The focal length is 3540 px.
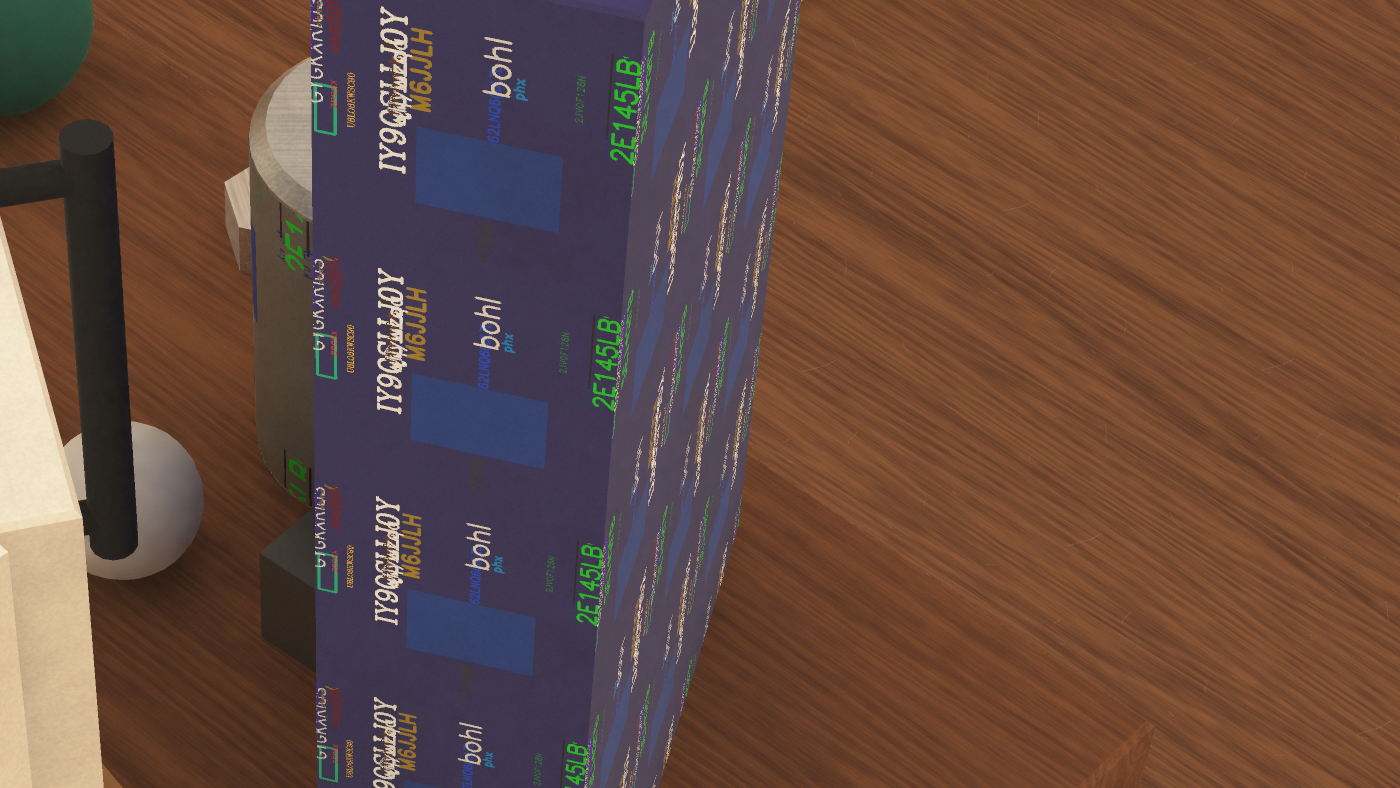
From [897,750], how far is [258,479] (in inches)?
7.19

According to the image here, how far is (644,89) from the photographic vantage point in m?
0.583

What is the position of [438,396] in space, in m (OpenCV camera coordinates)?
(-0.047, 0.000, 0.639)

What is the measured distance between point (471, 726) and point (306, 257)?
0.181 meters

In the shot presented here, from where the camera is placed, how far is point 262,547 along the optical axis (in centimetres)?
90.5

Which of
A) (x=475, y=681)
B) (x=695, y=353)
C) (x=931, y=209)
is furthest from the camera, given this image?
(x=931, y=209)

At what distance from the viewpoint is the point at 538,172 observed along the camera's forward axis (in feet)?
1.952

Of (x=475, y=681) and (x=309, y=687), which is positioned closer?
(x=475, y=681)

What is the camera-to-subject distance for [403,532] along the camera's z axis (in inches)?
26.26

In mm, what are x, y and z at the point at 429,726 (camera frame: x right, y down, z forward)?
(-54, 66, 706)

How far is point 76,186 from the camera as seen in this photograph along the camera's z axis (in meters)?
0.717

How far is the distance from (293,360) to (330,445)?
0.735 feet

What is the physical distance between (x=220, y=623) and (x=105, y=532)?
99mm

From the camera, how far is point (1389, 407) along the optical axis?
7.092 ft

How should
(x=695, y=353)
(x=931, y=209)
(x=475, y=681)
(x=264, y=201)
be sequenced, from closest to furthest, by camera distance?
(x=475, y=681), (x=695, y=353), (x=264, y=201), (x=931, y=209)

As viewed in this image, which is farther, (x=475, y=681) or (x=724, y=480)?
(x=724, y=480)

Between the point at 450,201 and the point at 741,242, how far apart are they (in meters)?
0.183

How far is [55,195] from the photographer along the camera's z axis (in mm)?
717

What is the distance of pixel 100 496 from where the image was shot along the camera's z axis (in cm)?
78.3

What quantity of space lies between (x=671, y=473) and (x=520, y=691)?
0.233 ft

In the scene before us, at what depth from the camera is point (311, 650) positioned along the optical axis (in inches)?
34.33

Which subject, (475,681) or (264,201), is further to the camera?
(264,201)

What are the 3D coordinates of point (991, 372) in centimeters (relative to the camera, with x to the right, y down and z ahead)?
(17.8, -1.3, 215.8)
